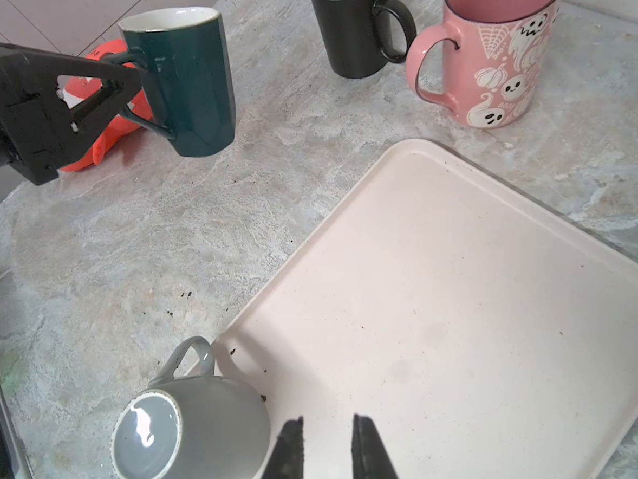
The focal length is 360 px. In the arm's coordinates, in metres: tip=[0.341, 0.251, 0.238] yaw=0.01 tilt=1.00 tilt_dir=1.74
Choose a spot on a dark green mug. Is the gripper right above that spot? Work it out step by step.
Dark green mug: pixel (173, 38)
Where the gripper would land: (400, 444)
Offset right in the image ≈ -0.130 m
Offset up in the image ≈ 0.241 m
Image right, in the arm's axes = (cos(yaw), sin(yaw)) = (cos(0.01), sin(0.01)) = (1.000, 0.010)
Image up, in the arm's axes = (-sin(yaw), cos(yaw)) = (-0.010, 1.000)
Move = offset right × image right + offset up × image up = -0.130 × (1.000, 0.010) + 0.241 × (-0.010, 1.000) = (-0.132, 0.240) m
Target = tip + move = (0.341, 0.251) + (-0.132, 0.240) = (0.209, 0.491) m
Distance to move = √((-0.132)² + 0.240²) = 0.274 m
Lined up (within 0.02 m)? 0.274 ≥ 0.02, so no
